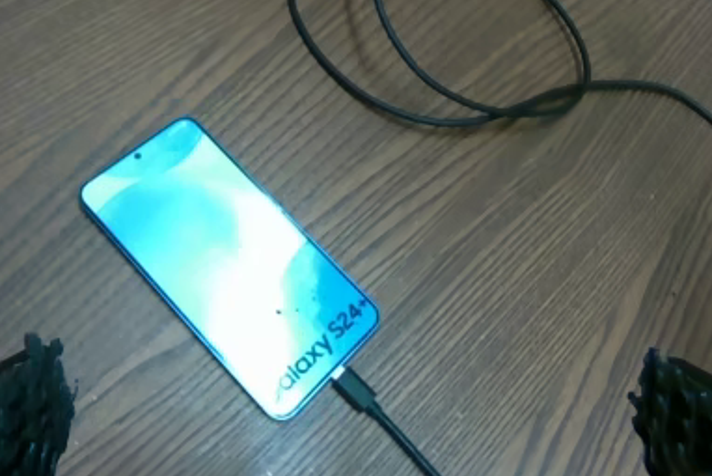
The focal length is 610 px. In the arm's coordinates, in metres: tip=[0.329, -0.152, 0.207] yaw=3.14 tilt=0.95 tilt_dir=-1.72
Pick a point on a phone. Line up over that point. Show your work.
Phone: pixel (265, 297)
Spot straight below the gripper: (264, 446)
Error right in the image ≈ -0.005 m
Error up in the image ≈ 0.068 m
Image right, in the arm's axes = (cos(yaw), sin(yaw)) = (cos(3.14), sin(3.14)) = (-1.000, 0.002)
Image up, in the arm's axes = (-sin(yaw), cos(yaw)) = (-0.002, -1.000)
Move = error right * image right + error up * image up = -0.005 * (-1.000, 0.002) + 0.068 * (-0.002, -1.000) = (0.005, -0.068) m
New position = tip + move = (0.329, -0.152) + (0.005, -0.068) = (0.334, -0.220) m
Length of the move = sqrt(0.005^2 + (-0.068)^2) = 0.068 m
Lined up before moving (within 0.02 m)? 0.068 >= 0.02, so no
